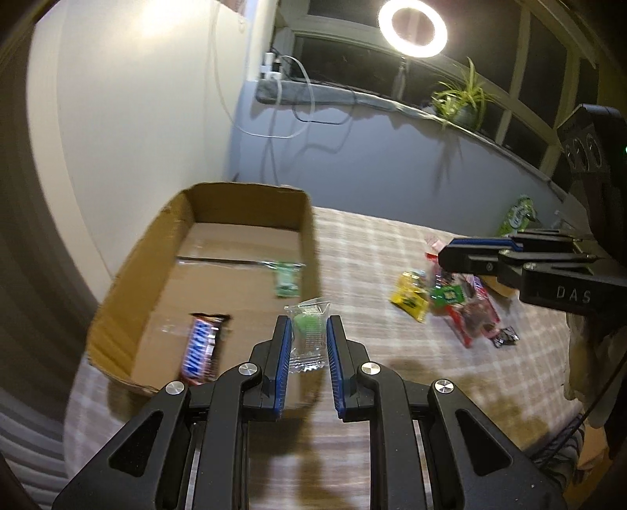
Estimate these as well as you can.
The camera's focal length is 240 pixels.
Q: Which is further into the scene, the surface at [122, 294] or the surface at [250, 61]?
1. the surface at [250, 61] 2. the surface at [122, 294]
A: 1
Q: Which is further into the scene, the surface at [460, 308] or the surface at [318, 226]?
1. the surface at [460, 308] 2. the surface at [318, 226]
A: 2
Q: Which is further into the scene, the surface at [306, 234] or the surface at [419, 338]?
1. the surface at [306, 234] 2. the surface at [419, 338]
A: 1
